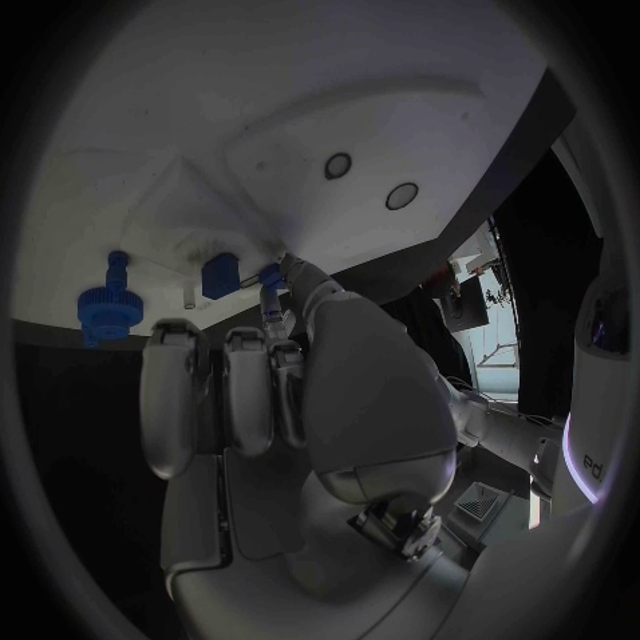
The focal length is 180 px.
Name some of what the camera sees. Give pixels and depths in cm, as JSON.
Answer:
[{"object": "small blue block", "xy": [220, 276], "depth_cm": 9.9}]

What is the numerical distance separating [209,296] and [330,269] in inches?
5.21

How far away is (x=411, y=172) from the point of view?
0.081 m

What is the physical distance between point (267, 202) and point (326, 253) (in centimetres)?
7.8

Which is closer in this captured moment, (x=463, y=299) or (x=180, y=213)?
(x=180, y=213)

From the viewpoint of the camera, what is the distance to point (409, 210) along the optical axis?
0.119 m

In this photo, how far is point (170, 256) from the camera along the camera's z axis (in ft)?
0.267

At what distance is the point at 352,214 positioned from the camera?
4.34 inches

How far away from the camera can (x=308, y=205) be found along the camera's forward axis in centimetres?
9.1

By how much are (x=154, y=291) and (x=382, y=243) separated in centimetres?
20.5

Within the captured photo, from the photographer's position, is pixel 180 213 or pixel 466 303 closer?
pixel 180 213

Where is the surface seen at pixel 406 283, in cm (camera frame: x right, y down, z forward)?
(21.1, -7.2, 40.9)

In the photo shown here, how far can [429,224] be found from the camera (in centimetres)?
14.9

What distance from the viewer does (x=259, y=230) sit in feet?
0.321

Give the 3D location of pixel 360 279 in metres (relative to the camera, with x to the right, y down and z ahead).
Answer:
(0.064, -0.051, 0.275)

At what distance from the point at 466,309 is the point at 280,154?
1764 millimetres

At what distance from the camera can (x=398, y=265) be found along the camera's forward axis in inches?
10.43

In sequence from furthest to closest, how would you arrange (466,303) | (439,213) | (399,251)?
(466,303) → (399,251) → (439,213)
